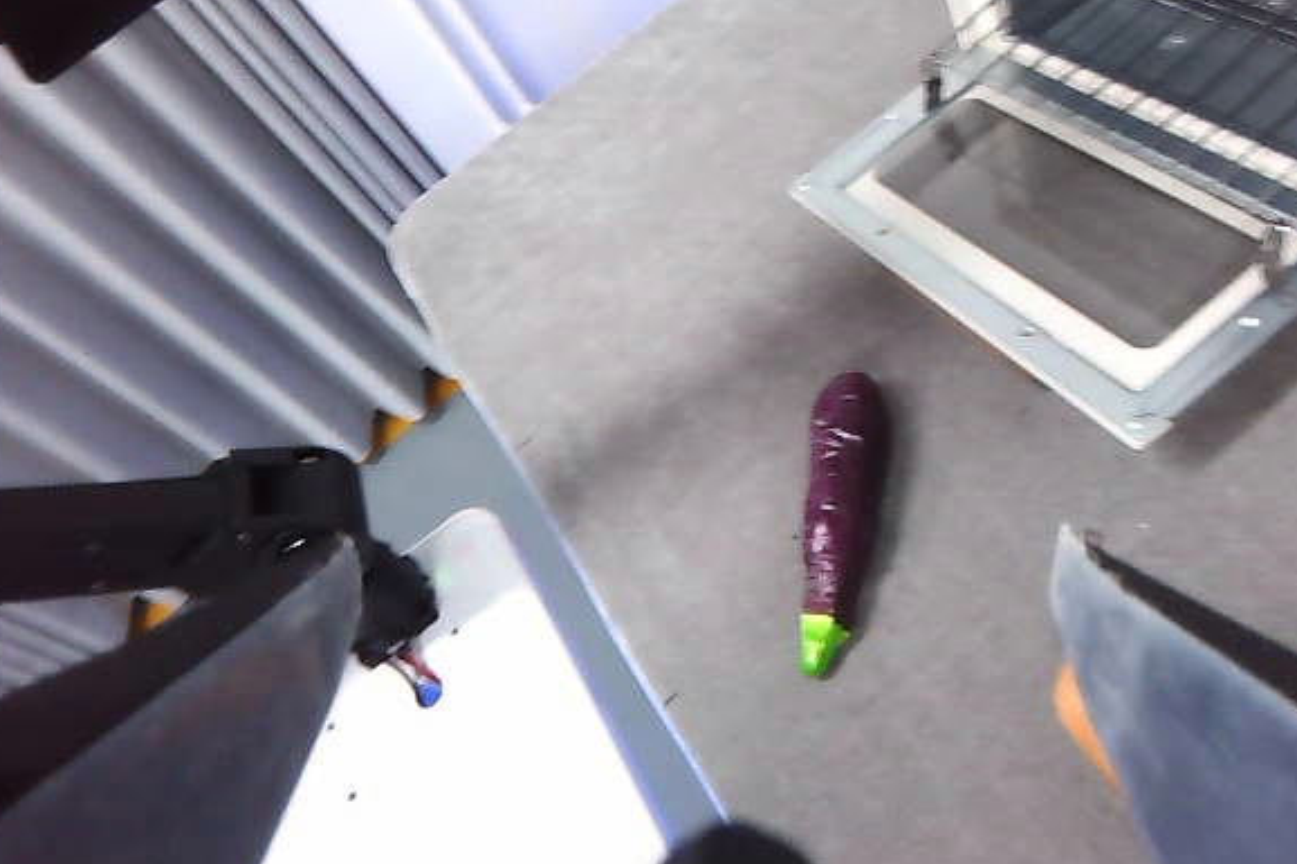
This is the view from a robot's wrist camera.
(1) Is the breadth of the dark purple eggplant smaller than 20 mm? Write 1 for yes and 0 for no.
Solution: 0
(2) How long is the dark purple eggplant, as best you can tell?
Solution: 160 mm.
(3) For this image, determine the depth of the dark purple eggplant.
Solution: 527 mm.
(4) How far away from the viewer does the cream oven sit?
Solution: 555 mm.
